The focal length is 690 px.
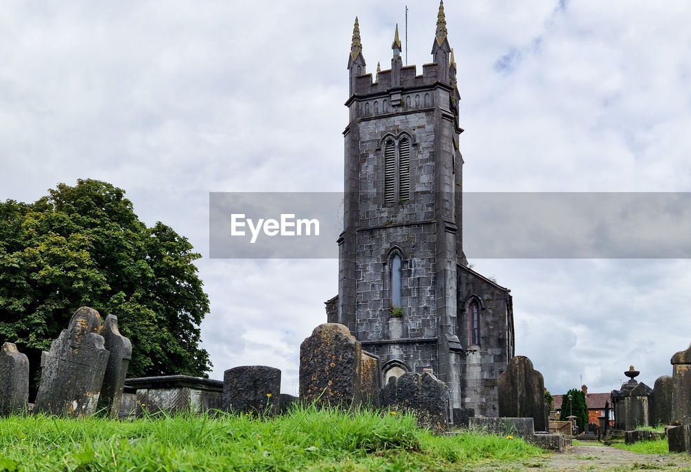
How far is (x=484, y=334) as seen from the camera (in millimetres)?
29234

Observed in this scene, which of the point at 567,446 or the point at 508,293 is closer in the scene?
the point at 567,446

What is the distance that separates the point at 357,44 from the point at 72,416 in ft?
86.4

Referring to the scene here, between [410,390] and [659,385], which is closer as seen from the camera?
[410,390]

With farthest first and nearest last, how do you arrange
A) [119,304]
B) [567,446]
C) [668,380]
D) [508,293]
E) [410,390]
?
[508,293] > [119,304] > [668,380] > [567,446] > [410,390]

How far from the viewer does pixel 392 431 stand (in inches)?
241

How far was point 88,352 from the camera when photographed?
1089 cm

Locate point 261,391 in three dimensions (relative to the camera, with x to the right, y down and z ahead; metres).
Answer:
(-1.09, 2.03, 9.01)

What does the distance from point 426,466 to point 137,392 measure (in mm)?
8263

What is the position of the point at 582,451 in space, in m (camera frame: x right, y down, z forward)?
(4.41, 4.00, 12.90)

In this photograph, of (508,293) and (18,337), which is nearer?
(18,337)

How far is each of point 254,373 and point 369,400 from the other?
1.94 m

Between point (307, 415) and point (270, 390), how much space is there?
2.66 meters

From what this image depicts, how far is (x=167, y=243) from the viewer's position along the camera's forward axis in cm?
2863

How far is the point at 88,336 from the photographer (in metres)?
11.0

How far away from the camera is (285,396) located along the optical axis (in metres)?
9.41

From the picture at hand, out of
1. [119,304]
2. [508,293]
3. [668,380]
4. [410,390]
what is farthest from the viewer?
[508,293]

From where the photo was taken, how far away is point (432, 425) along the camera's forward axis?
10.4 meters

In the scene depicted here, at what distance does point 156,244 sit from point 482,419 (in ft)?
62.3

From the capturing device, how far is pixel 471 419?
12.9 m

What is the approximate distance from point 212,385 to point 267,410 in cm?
453

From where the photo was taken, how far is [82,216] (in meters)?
26.9

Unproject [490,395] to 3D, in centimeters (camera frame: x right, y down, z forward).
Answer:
(589, 648, 2815)
